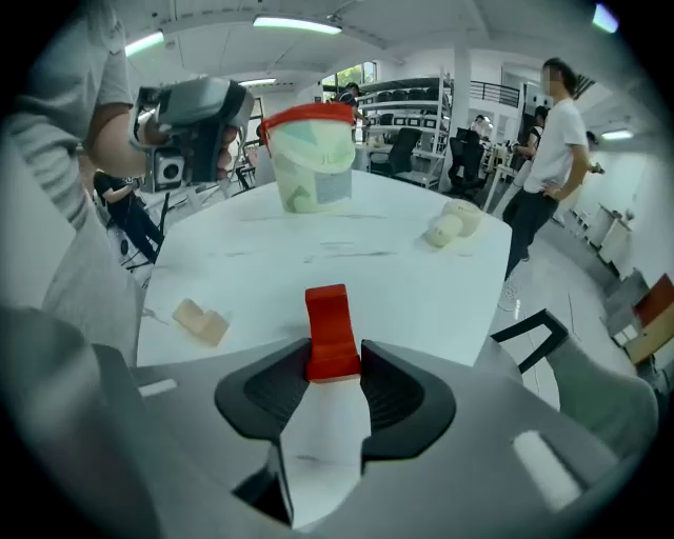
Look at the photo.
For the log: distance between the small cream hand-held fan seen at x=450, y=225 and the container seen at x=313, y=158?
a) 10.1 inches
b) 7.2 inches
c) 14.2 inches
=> a
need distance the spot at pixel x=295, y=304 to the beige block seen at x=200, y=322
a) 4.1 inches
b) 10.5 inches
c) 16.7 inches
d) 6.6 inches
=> a
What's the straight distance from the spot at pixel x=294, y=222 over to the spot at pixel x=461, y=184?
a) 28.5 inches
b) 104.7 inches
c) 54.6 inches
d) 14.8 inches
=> b
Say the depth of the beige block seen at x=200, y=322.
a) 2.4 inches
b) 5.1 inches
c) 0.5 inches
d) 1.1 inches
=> b
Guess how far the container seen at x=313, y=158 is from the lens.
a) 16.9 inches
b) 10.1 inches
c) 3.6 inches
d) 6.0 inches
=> b
